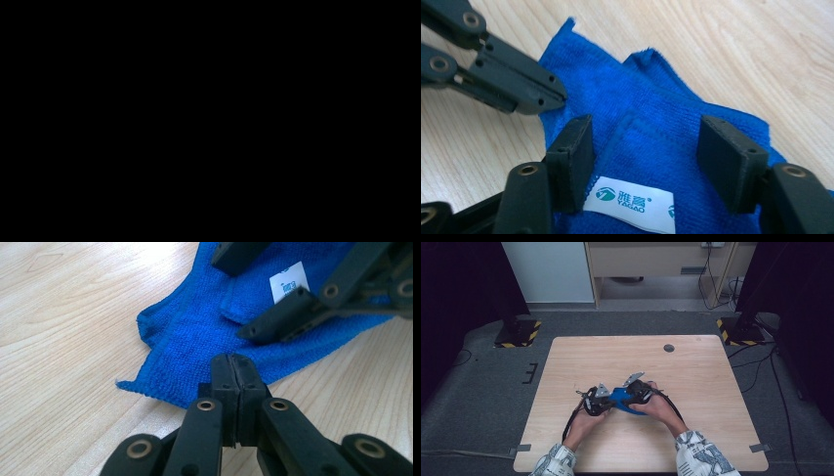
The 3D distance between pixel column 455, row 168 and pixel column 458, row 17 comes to 8 cm.
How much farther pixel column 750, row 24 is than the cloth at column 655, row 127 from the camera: 6 cm.
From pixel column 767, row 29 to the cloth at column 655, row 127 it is 13 cm.
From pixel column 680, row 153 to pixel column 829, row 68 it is 14 cm.
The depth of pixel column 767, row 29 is 16 cm.
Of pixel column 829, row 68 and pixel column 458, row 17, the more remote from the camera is pixel column 829, row 68.
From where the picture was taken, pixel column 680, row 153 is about 10 cm away.
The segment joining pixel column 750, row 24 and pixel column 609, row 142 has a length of 15 cm.
